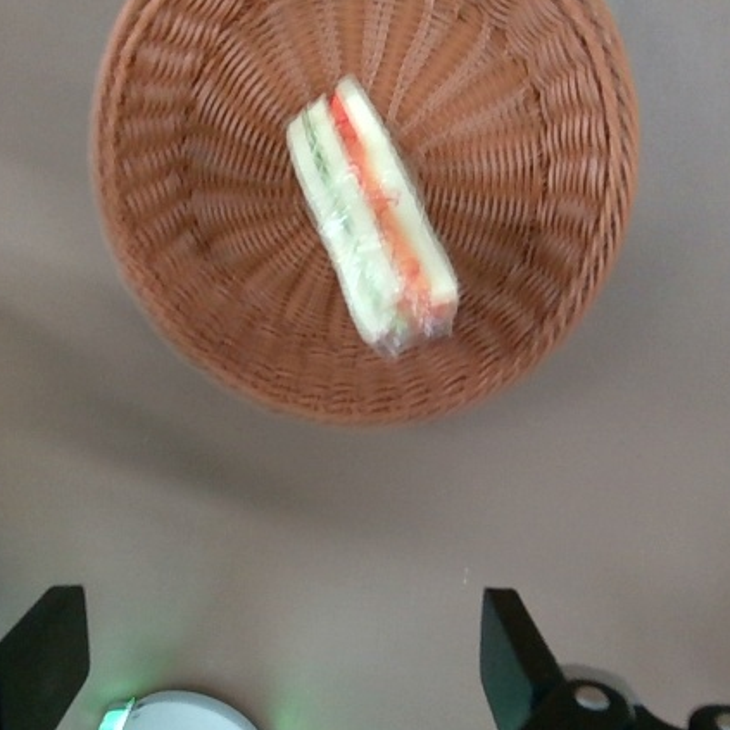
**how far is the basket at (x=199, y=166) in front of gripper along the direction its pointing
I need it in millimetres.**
roughly 273 mm

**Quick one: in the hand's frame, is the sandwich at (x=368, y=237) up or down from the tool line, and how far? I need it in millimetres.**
94 mm up

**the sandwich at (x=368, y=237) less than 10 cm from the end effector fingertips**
no

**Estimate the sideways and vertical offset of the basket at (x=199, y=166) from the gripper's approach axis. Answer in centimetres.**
7.2 cm to the left, 14.1 cm up

